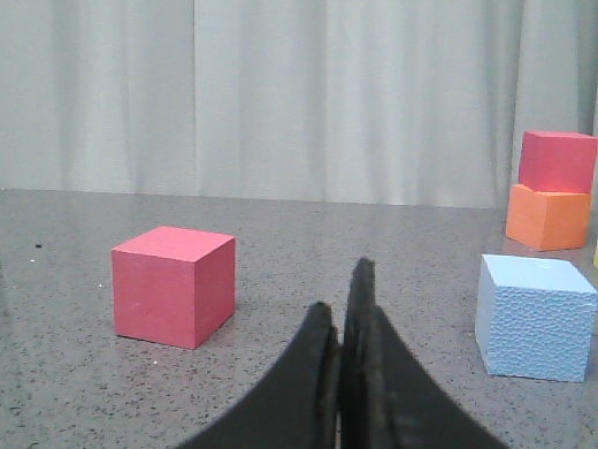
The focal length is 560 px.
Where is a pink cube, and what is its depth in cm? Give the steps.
Position in the image: (173, 273)
Edges: (114, 287), (234, 287)
Span in pixels = 234 - 114 = 120 px
Actual span: about 8.0 cm
Depth = focal length * actual span / span in pixels = 560 * 8.0 / 120 = 37.3 cm
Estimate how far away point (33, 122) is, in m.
0.775
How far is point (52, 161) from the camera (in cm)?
78.8
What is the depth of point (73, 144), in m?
0.782
